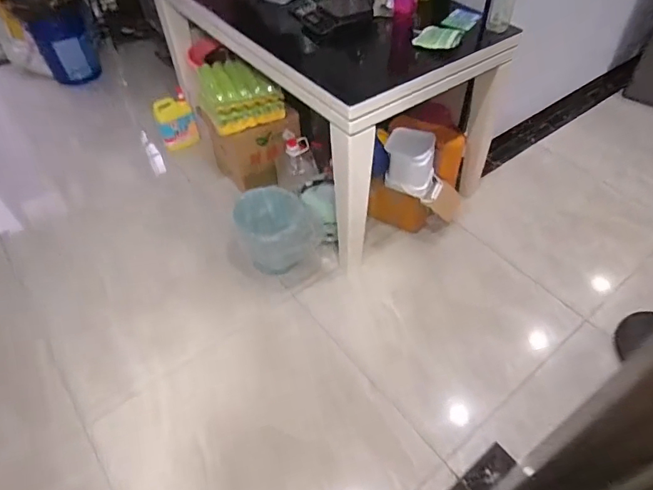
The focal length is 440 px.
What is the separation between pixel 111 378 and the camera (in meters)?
1.64

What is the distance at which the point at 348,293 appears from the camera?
1.70m

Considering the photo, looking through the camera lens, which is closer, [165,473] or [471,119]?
[165,473]

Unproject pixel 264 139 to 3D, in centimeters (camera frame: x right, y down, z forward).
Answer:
(-27.8, -47.6, 204.7)

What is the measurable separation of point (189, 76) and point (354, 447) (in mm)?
1851

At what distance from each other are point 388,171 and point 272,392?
95.2 cm

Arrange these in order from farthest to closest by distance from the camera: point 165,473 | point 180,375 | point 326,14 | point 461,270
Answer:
point 461,270, point 326,14, point 180,375, point 165,473

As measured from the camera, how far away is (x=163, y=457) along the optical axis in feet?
4.30

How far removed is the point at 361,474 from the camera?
1.31 meters

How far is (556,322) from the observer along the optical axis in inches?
62.81

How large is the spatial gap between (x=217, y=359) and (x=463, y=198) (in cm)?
121.5

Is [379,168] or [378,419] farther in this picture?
[379,168]

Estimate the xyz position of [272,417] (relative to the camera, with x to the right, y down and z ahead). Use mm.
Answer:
(-168, 542, 1396)

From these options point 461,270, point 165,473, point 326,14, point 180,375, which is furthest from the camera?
point 461,270

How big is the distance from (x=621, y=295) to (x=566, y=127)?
3.034 feet

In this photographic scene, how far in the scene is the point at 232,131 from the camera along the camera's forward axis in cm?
184.4

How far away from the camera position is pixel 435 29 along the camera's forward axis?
148.2 cm

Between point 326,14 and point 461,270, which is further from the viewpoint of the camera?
point 461,270

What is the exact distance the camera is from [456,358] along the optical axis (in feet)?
5.01

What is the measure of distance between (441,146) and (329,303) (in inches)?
31.50

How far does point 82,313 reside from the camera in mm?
1788

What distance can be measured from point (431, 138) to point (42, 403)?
1.59 meters

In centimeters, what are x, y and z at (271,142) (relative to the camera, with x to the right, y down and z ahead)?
(-25.0, -47.4, 209.6)
